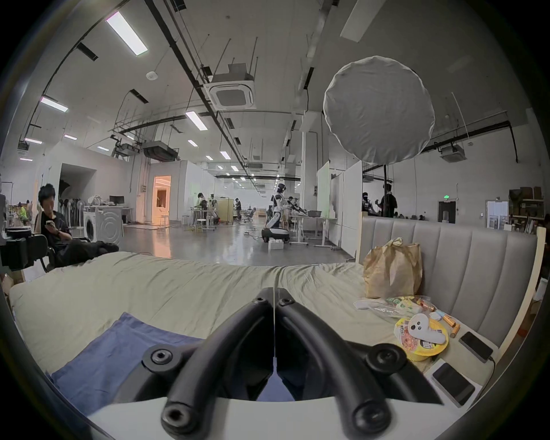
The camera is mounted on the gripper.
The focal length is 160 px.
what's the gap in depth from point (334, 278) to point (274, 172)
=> 651.0 cm.
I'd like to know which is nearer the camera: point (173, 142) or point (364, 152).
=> Point (364, 152), by the look of it.
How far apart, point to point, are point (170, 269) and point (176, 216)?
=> That's roughly 651.4 cm.
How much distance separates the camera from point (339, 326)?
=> It's roughly 44.1 cm from the lens.
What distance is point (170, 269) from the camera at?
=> The depth is 82.3 cm.
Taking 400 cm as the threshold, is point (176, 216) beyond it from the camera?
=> yes
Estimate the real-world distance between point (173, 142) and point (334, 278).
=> I get 818.3 cm.
